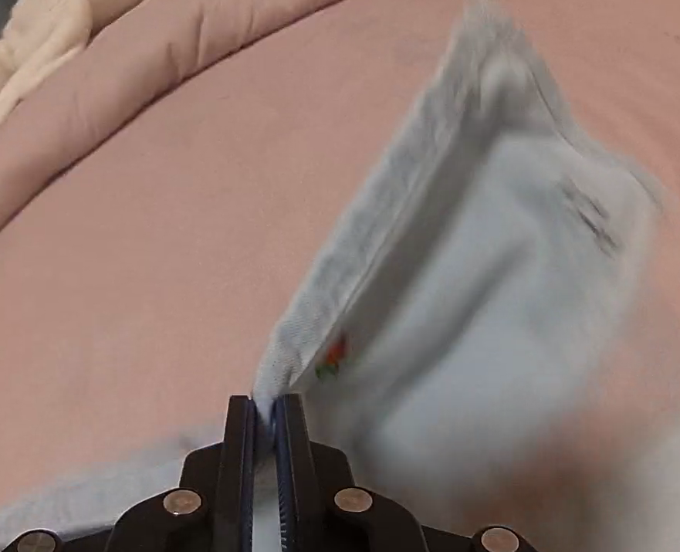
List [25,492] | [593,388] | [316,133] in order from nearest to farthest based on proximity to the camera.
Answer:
1. [593,388]
2. [25,492]
3. [316,133]

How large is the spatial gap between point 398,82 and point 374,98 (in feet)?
0.08

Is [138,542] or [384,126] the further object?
[384,126]

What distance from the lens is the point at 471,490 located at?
142 mm

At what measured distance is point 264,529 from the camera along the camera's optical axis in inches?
5.41

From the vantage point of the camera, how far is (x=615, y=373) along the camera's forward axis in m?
0.15

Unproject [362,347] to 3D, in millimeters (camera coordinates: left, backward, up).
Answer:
(-8, -161, -24)

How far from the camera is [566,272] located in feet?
0.54

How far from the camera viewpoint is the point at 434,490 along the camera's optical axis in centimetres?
14.3

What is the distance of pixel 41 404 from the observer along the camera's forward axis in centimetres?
26.6

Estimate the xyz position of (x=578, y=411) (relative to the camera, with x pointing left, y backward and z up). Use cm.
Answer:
(-8.3, -14.5, -4.5)

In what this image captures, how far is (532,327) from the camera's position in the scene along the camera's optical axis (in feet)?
0.52

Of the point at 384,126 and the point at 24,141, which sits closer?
the point at 384,126

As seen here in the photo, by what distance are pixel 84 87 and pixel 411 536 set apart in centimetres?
52.0

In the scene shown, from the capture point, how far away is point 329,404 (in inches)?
6.08

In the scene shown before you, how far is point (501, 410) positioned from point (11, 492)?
29.2 centimetres

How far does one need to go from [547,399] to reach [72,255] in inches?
14.33

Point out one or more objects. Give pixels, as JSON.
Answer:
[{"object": "pant leg", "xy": [481, 252]}]
